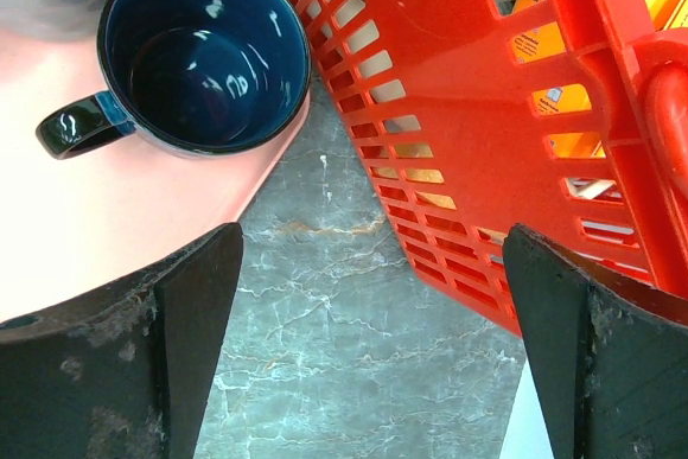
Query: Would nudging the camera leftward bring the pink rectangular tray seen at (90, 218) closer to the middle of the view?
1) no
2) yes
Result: 2)
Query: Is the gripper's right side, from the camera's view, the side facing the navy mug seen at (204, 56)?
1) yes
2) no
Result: 2)
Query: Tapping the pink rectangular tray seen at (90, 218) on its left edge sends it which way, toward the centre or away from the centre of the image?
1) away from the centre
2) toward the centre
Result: 2)
